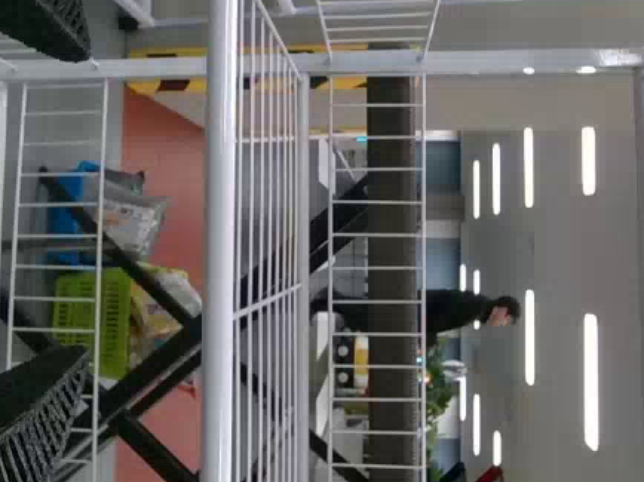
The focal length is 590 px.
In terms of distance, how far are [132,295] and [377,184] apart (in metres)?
0.880

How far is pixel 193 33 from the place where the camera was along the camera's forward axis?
1.542 metres

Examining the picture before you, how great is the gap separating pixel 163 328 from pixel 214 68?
106.4 cm

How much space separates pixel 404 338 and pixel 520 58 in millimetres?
238

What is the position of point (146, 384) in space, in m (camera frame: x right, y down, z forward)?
(-0.191, 0.156, 0.643)

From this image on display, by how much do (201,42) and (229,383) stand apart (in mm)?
1477

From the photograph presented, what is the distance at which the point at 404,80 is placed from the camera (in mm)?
460

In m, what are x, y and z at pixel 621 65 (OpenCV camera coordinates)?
(0.236, -0.138, 0.451)

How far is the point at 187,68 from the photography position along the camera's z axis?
0.456m

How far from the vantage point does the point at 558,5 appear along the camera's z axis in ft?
4.601

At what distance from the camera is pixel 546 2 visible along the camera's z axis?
1405 millimetres

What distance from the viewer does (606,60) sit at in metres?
0.449

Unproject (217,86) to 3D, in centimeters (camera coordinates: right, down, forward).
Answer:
(-3.8, -5.6, 20.9)

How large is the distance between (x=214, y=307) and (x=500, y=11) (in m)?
1.435

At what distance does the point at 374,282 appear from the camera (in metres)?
0.453

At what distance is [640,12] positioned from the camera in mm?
1376

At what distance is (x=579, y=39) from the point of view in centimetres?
139.9

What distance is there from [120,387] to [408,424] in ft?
1.140
